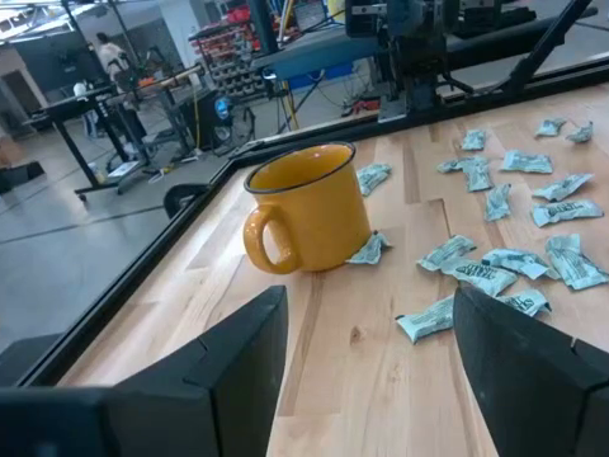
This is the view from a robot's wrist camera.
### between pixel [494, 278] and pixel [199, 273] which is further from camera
pixel [199, 273]

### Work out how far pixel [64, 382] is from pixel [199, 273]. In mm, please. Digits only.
129

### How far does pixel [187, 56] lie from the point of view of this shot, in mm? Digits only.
3246

